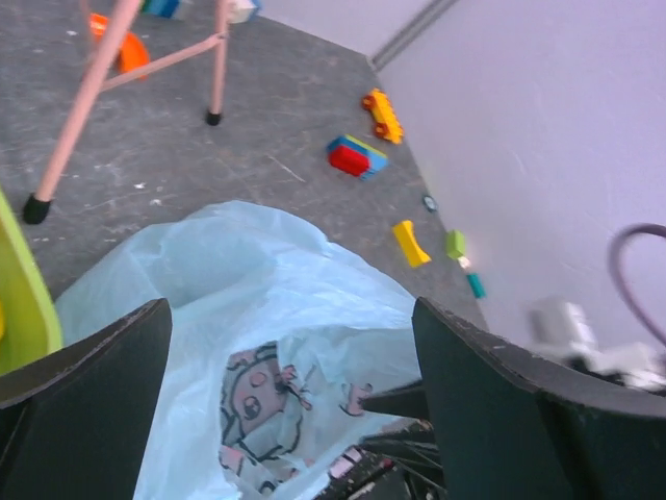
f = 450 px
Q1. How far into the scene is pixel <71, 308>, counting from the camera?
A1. 13.2 in

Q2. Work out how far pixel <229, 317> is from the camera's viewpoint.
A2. 12.7 in

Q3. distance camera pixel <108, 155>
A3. 18.2 in

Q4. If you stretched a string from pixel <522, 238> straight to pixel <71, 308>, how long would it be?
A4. 29.6 in

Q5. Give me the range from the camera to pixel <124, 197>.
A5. 17.9 in

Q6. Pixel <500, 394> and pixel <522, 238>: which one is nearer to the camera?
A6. pixel <500, 394>

